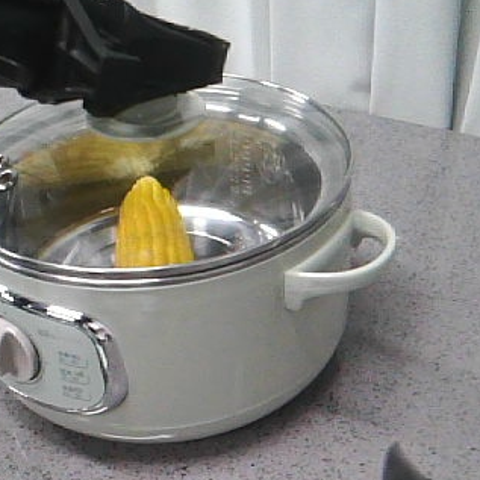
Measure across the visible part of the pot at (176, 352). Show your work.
True size ≈ 18.7 cm
Opposite edges: (155, 103), (202, 436)
Size in the image = √((202 - 155)² + (436 - 103)²) = 336 px
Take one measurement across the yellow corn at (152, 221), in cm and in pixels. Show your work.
True size ≈ 4.2 cm
Opposite edges: (118, 221), (182, 221)
Size in the image = 182 - 118 = 64 px
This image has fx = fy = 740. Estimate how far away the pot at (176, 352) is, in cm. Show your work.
Depth = focal length × true size / size in the image = 740 × 18.7 / 336 = 41.2 cm
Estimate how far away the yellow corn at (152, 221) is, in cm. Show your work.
Depth = focal length × true size / size in the image = 740 × 4.2 / 64 = 48.6 cm
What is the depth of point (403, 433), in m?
0.449
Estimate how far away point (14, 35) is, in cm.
34.6
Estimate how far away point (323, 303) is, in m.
0.410
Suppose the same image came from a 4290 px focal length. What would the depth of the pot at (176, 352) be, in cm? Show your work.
Depth = focal length × true size / size in the image = 4290 × 18.7 / 336 = 238.8 cm
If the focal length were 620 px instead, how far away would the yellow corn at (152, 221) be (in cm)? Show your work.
Depth = focal length × true size / size in the image = 620 × 4.2 / 64 = 40.7 cm
